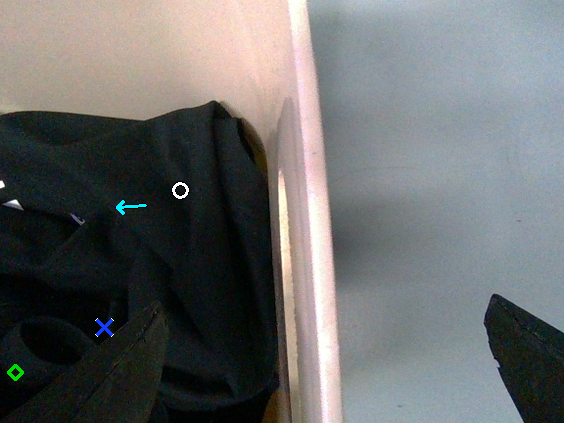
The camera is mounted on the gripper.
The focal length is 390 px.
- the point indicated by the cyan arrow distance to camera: 20.3cm
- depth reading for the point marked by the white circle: 21.0cm
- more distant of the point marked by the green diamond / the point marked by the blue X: The point marked by the blue X
